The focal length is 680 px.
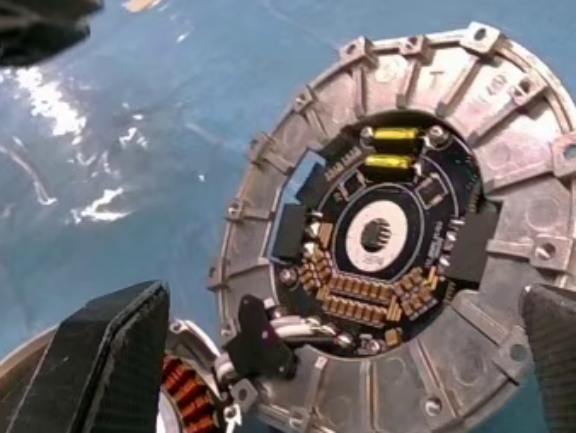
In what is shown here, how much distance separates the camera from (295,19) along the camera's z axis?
358mm

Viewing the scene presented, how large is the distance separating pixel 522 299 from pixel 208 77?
263 millimetres

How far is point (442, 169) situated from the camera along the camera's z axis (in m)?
0.14

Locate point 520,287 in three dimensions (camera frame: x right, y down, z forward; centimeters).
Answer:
(4.0, 1.2, 11.7)

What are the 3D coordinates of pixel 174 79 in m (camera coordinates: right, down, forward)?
(-0.061, -0.073, 0.364)

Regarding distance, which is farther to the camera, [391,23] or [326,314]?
[391,23]

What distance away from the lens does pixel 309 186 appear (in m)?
0.17

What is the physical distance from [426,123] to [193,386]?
0.275 feet

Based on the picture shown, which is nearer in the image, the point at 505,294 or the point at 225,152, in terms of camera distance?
the point at 505,294

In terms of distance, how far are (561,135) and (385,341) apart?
0.167 ft

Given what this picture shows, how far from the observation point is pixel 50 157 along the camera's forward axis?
0.36m

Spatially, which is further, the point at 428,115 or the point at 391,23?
the point at 391,23

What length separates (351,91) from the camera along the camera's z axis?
16.4 cm

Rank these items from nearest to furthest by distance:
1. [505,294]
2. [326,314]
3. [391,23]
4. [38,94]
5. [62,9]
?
[505,294]
[326,314]
[62,9]
[391,23]
[38,94]

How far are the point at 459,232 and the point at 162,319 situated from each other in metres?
0.06

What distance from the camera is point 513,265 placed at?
121 mm

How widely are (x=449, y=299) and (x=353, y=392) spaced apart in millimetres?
26

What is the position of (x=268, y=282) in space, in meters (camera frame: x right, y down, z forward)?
(-0.005, 0.016, 0.160)

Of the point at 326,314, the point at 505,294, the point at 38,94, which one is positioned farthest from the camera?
the point at 38,94

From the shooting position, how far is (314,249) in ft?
0.52

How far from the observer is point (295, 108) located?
173 mm

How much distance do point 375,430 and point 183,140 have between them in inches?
8.58

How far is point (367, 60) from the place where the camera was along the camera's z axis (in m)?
0.16
